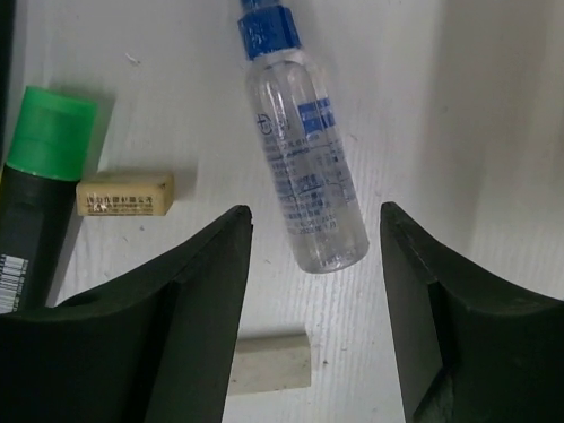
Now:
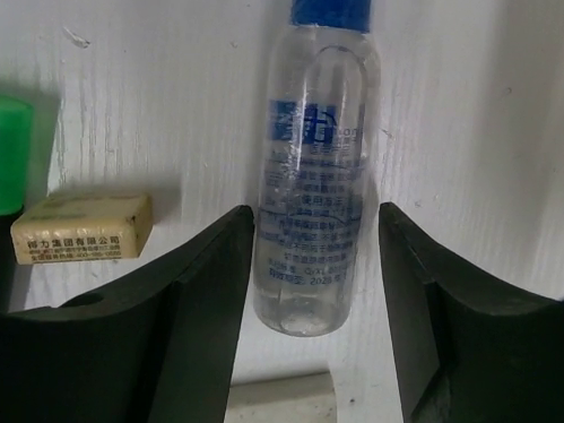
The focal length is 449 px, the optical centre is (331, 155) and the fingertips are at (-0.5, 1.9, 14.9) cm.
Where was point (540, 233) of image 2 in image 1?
[476, 225]
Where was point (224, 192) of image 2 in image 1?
[229, 178]
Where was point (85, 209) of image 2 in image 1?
[128, 178]
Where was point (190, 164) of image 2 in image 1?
[205, 154]
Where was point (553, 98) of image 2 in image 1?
[480, 118]
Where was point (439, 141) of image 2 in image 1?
[393, 145]
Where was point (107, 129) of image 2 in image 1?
[146, 125]
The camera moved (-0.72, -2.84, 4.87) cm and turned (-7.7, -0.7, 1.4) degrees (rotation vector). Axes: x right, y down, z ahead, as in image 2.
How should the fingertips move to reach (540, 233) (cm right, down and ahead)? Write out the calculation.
In image 1: (476, 225)
Lens distortion: small
With the camera's turn undone = (476, 225) rotated by (7.7, 0.7, -1.4) degrees = (481, 161)
Shift in y = 161 − 233 = -72 px
Pixels from centre = 161 − 155 = 6 px
Depth = (focal length × move down − pixels from centre × move ahead) ÷ shift = (449 × (-2.84) − 6 × 4.87) ÷ (-72) = (-1275.16 − 29.22) ÷ (-72) = -1304.38 ÷ (-72) = 18.1 cm
Right of the camera = (x − centre x) × depth ÷ focal length = (540 − 331) × 18.1 ÷ 449 = 8.4 cm
Down from the camera = (y − centre y) × depth ÷ focal length = (233 − 155) × 18.1 ÷ 449 = 3.1 cm
From the fingertips = (right, down, depth) − fingertips = (8.4, 3.1, 18.1) − (-0.5, 1.9, 14.9) = (8.9, 1.2, 3.2) cm
If I closed now, would that point be between the fingertips? no
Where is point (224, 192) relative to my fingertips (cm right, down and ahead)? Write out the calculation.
In image 1: (229, 178)
Lens distortion: small
With the camera's turn undone = (229, 178) rotated by (7.7, 0.7, -1.4) degrees = (234, 120)
Shift in y = 120 − 192 = -72 px
Pixels from centre = 120 − 155 = -35 px
Depth = (focal length × move down − pixels from centre × move ahead) ÷ shift = (449 × (-2.84) − (-35) × 4.87) ÷ (-72) = (-1275.16 − (-170.45)) ÷ (-72) = -1104.71 ÷ (-72) = 15.3 cm
Right of the camera = (x − centre x) × depth ÷ focal length = (224 − 331) × 15.3 ÷ 449 = -3.6 cm
Down from the camera = (y − centre y) × depth ÷ focal length = (192 − 155) × 15.3 ÷ 449 = 1.3 cm
From the fingertips = (right, down, depth) − fingertips = (-3.6, 1.3, 15.3) − (-0.5, 1.9, 14.9) = (-3.1, -0.6, 0.4) cm
If I closed now, would that point be between the fingertips? maybe
